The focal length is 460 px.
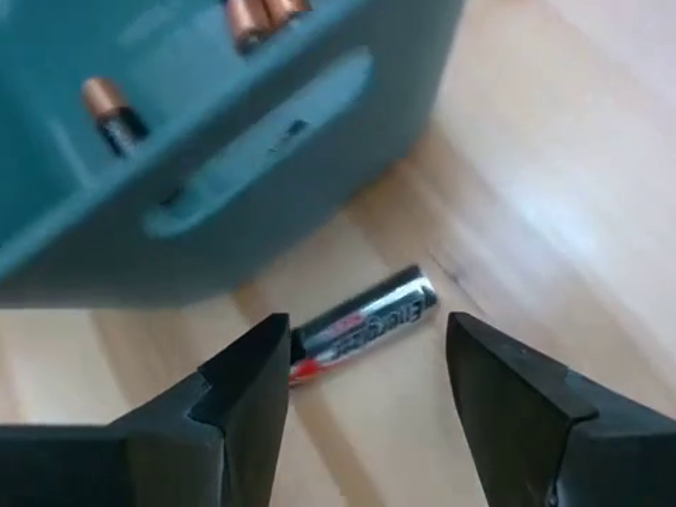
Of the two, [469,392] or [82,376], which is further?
[82,376]

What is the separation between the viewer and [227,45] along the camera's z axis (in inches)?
6.45

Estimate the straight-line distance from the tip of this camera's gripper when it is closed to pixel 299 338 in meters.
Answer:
0.025

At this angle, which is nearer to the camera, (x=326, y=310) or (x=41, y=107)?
(x=326, y=310)

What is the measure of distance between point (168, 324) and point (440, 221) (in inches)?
3.48

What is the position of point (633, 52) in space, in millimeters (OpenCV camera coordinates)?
(86, -59, 135)

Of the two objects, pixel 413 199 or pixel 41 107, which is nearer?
pixel 413 199

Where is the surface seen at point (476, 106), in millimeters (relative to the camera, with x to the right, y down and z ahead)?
(42, -45, 140)

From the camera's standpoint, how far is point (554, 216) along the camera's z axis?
0.414ft

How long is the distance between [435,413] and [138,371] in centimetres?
8.9

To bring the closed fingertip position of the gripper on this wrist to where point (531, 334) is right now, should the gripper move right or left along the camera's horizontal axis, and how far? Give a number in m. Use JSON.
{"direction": "right", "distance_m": 0.043}

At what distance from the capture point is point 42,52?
0.590 feet

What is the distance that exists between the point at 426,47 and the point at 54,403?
0.148 metres

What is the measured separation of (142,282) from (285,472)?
65mm

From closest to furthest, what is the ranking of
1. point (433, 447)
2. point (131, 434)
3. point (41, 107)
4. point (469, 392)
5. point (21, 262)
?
point (131, 434) → point (21, 262) → point (469, 392) → point (433, 447) → point (41, 107)

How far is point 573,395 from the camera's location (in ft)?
0.215

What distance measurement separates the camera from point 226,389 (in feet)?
0.222

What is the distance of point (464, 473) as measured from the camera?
11.3 cm

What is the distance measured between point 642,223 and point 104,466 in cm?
13.4

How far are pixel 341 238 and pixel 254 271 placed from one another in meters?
0.028

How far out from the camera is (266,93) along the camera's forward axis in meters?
0.068

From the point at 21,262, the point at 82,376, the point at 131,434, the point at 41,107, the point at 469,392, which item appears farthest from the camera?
the point at 41,107

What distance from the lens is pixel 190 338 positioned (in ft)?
0.450

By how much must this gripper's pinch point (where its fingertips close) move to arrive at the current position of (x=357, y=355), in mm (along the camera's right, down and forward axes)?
(-2, 9, 17)

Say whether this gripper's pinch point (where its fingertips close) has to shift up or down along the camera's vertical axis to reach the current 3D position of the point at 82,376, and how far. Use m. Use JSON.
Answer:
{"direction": "down", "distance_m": 0.020}

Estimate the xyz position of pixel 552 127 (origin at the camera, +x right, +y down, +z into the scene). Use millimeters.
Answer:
(62, -37, 133)

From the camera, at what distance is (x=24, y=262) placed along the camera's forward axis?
64 millimetres
